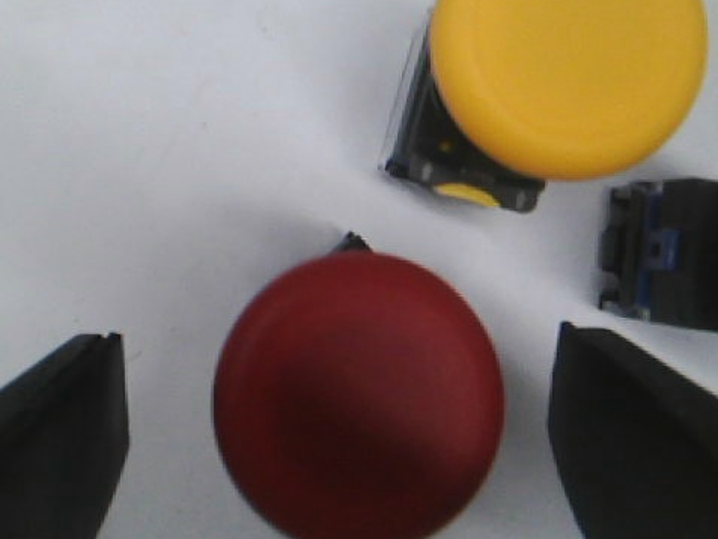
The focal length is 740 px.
Input: Quick one: point <94, 446> nearer the lens than point <486, 185>?
Output: Yes.
Input: Now find how far point <253, 331> is from point <486, 185>.
Output: 0.060 m.
Input: Distance of point <182, 384> from the lens?
Output: 0.171 m.
